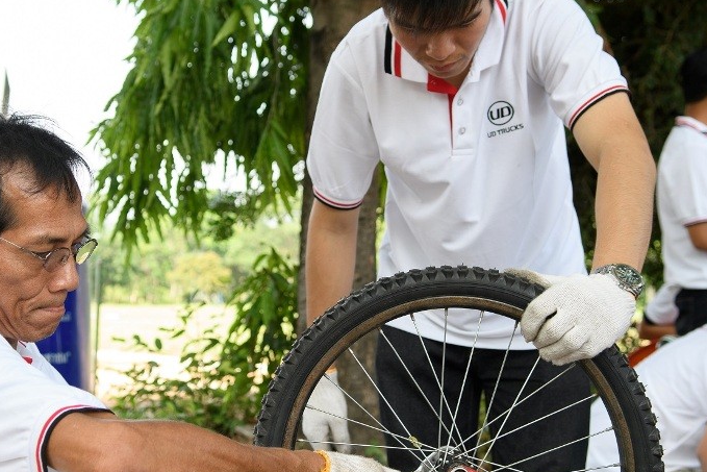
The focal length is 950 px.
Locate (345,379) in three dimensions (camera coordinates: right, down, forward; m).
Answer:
(-0.04, 0.60, 3.99)

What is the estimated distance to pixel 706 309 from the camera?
341 centimetres

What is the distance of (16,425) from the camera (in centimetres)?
114

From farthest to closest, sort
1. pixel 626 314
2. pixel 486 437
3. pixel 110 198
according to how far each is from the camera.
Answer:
1. pixel 110 198
2. pixel 486 437
3. pixel 626 314

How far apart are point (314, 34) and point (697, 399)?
6.93ft

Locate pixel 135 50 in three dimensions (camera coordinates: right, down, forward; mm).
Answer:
(-954, -813, 4127)

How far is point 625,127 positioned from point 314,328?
2.08 feet

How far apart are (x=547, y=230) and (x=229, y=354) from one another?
3.14 meters

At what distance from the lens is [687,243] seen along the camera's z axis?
11.3 feet

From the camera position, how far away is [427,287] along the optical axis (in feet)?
5.17

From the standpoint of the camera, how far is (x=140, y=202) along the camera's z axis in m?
4.30

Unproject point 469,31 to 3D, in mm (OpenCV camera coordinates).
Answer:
(202, -357, 1681)

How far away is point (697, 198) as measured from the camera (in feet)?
11.0

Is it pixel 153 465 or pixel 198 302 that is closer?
pixel 153 465

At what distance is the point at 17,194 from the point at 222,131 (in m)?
3.00

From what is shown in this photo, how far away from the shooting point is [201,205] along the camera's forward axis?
470cm

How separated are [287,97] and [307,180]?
1.36ft

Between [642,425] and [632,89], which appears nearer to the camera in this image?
[642,425]

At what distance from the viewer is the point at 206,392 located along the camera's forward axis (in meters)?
4.99

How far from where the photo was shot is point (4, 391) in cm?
116

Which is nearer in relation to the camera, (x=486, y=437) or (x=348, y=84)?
(x=348, y=84)

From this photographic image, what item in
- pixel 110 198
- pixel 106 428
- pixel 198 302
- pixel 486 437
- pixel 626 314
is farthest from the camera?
pixel 198 302

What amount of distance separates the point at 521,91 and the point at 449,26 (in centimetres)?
25
